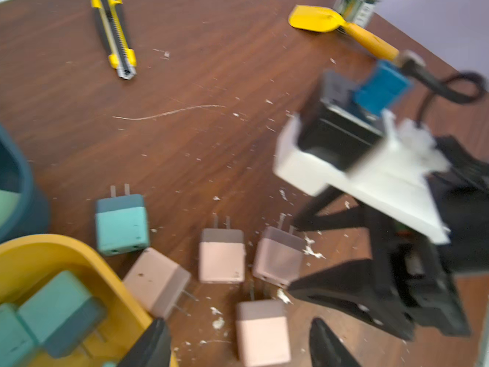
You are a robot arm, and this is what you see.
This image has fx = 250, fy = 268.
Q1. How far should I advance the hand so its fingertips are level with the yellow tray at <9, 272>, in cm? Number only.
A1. 6.6

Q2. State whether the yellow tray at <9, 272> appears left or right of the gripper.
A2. left

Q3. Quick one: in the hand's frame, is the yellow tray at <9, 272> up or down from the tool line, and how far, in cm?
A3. down by 4.3

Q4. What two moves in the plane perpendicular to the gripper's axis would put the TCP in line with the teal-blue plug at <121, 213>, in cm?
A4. left by 10.2, then down by 3.6

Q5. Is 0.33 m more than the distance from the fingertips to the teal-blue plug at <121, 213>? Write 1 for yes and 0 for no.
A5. 1

